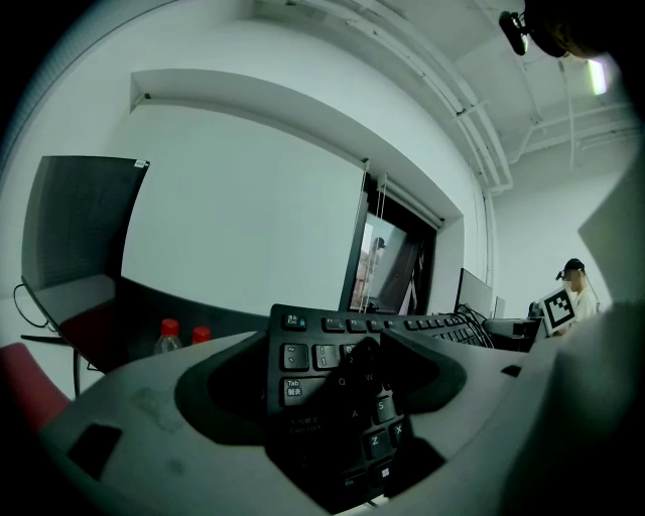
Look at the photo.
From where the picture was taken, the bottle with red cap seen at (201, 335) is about eight inches away.
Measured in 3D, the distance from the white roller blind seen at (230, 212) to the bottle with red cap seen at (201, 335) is sixteen inches.
